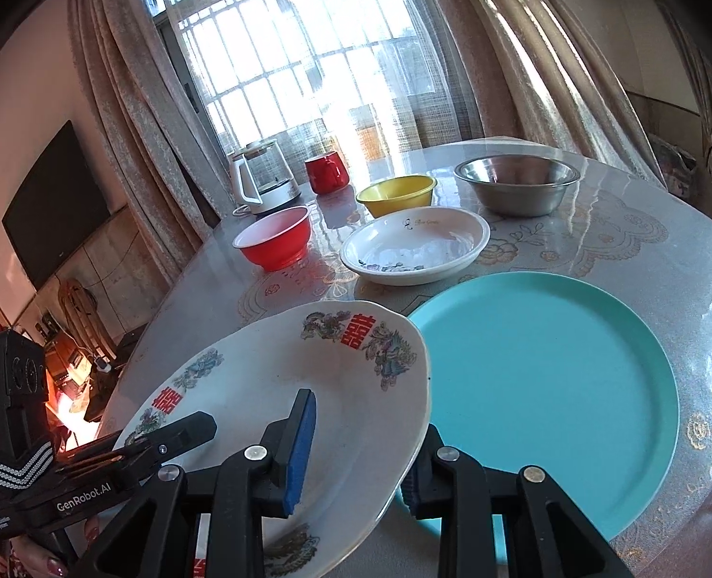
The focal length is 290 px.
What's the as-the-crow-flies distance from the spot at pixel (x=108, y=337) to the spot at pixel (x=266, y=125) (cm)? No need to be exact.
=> 149 centimetres.
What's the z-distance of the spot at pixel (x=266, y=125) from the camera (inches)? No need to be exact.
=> 48 inches.
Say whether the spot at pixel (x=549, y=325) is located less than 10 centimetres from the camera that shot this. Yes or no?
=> No.
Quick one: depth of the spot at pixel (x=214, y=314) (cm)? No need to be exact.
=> 34 centimetres.
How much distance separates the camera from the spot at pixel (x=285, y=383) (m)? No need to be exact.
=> 0.18 metres.
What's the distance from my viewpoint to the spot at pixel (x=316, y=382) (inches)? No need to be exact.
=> 7 inches.
